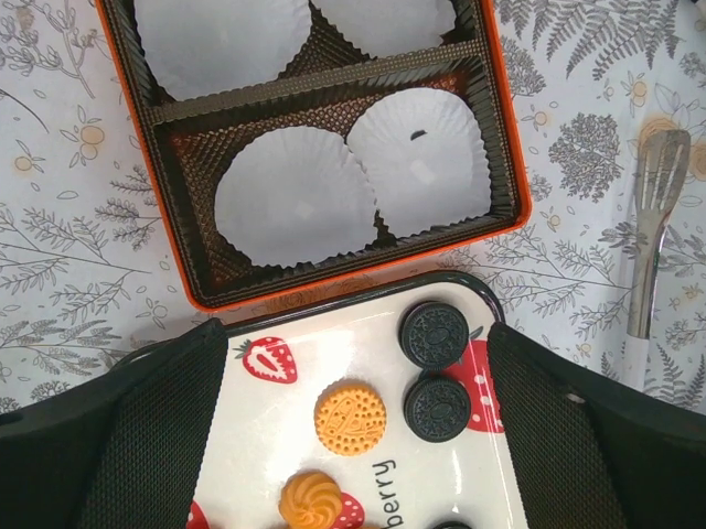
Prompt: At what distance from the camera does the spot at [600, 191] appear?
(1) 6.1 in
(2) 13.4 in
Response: 2

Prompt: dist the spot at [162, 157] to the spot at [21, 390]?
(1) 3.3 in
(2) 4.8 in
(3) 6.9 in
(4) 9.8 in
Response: 3

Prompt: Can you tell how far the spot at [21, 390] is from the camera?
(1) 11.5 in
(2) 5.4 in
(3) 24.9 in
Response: 1

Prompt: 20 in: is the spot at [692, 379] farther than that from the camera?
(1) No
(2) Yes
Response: 1

